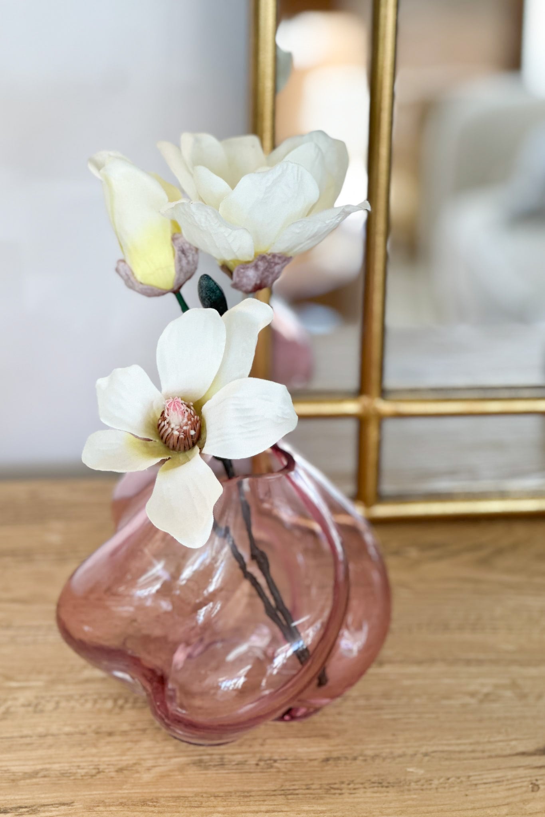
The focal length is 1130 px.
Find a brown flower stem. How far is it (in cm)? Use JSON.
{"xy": [265, 569], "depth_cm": 72.6}
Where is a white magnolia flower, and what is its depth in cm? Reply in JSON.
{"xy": [192, 416], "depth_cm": 64.5}
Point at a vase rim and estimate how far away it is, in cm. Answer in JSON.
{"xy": [266, 474], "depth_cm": 70.2}
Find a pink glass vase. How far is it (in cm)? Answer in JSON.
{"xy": [234, 603], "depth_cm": 72.0}
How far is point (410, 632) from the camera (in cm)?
85.6
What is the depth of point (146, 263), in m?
0.688
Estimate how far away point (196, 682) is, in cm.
70.5
